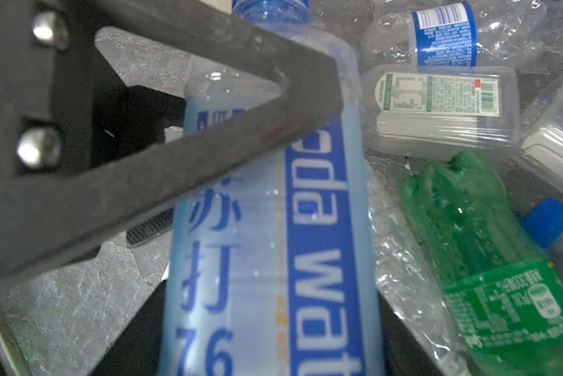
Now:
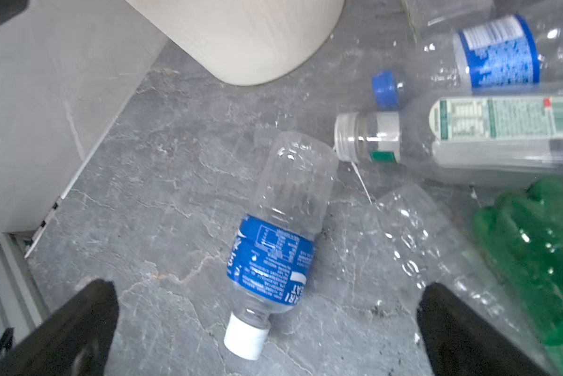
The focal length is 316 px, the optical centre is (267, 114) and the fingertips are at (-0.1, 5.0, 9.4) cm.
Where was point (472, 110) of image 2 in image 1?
[413, 85]
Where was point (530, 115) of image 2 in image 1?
[462, 93]
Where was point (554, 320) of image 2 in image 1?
[455, 274]
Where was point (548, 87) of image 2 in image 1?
[481, 70]
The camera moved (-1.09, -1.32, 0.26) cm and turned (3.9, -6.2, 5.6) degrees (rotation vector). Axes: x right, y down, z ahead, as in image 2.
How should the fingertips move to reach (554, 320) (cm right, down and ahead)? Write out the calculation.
Same point in image 1: (455, 274)
Lens distortion: small
Without the rotation = (455, 274) rotated by (-3.9, 6.2, -5.6) degrees = (531, 293)
Parallax in y = 293 - 320 = -27 px
Pixels from centre = 293 - 114 = 179 px
Depth = (focal length × move down - pixels from centre × move ahead) / parallax = (316 × (-1.32) - 179 × 0.26) / (-27) = (-417.12 - 46.54) / (-27) = -463.66 / (-27) = 17.2 cm
Right of the camera ≈ 15.7 cm
Down from the camera ≈ 10.5 cm
From the fingertips = (right, down, depth) - fingertips = (15.7, 10.5, 17.2) - (-0.1, 5.0, 9.4) = (15.8, 5.5, 7.8) cm
Between the fingers? no
